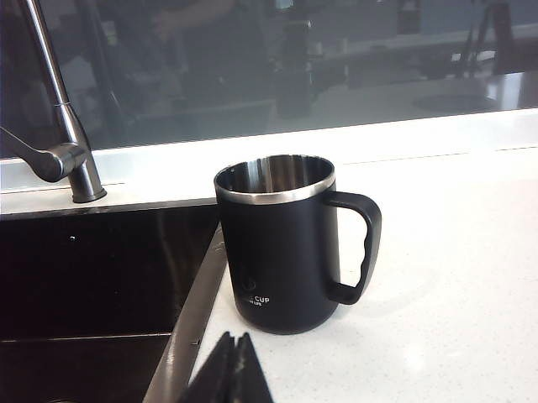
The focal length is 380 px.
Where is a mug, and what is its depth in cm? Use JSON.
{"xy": [282, 243], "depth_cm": 23.9}
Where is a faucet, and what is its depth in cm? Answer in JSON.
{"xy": [60, 101], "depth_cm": 53.6}
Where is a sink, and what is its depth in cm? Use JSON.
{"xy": [93, 269], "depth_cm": 53.0}
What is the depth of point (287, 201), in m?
0.229
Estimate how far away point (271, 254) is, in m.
0.242
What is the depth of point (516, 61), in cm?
55.4
